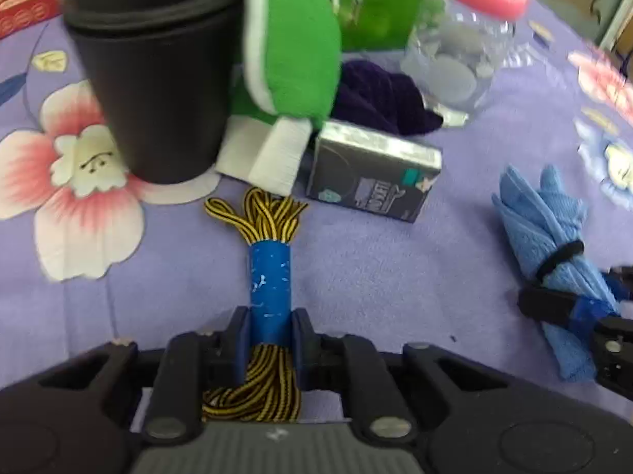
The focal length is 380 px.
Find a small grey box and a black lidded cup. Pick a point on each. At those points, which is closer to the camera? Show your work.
Small grey box: pixel (371, 174), depth ≈ 18.8 cm
Black lidded cup: pixel (161, 55), depth ≈ 13.6 cm
Compare the depths: 13.6 < 18.8
Closer to the camera: black lidded cup
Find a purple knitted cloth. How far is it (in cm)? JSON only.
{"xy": [377, 97], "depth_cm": 20.6}
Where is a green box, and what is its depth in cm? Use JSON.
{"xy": [377, 10], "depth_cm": 26.9}
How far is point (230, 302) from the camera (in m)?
0.176
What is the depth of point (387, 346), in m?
0.170
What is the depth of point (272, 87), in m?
0.147
